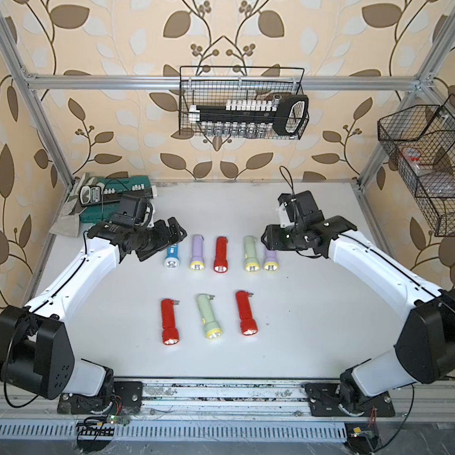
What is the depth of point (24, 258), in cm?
97.8
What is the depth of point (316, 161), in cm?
119.3
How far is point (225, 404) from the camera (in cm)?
75.4
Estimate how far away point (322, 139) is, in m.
1.106
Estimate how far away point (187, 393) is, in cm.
77.3
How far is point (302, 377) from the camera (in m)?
0.794
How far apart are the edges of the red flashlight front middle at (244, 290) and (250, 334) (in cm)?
12.3
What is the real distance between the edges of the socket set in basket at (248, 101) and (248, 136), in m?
0.104
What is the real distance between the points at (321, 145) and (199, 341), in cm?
79.4
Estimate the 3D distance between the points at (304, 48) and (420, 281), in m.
0.688
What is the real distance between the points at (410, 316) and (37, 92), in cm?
110.9
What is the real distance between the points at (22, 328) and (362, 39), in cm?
104.2
